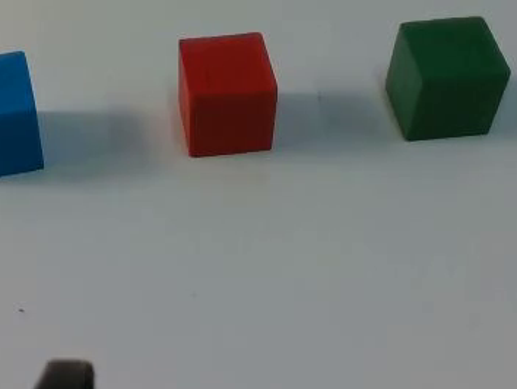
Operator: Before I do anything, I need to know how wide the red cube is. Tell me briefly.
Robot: Maybe 57 millimeters.
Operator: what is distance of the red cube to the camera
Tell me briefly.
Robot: The depth is 491 millimeters.
